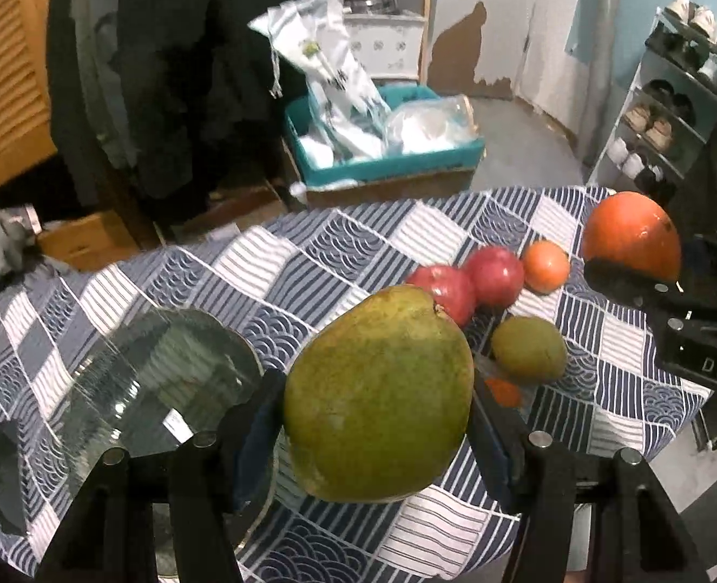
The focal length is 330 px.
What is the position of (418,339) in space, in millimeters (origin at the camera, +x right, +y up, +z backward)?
(16, -13, -89)

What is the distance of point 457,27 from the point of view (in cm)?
120.1

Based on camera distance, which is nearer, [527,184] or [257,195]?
[257,195]

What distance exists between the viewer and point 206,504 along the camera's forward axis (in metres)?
0.053

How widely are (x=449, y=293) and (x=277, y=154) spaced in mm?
568

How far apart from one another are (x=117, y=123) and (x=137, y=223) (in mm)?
382

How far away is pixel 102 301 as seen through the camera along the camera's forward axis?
12.58 inches

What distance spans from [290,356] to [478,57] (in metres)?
1.816

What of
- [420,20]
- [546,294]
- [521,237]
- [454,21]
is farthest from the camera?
[454,21]

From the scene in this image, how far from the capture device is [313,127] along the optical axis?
57.5 cm

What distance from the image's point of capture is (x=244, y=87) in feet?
1.615

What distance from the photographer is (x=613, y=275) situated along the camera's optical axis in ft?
0.404

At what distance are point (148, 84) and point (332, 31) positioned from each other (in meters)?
0.346

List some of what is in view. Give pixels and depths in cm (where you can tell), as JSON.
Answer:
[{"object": "big green-yellow mango", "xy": [379, 393], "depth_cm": 8.3}, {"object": "big orange grapefruit", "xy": [631, 236], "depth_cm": 12.0}, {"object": "clear glass plate", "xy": [155, 382]}, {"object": "blue-and-white patterned tablecloth", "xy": [317, 258], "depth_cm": 36.1}]

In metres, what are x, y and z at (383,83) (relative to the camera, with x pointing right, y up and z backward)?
(0.057, 0.504, -0.692)

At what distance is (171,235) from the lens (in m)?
0.805

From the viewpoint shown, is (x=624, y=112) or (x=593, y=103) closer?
(x=624, y=112)

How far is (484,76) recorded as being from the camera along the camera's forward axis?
4.795 ft
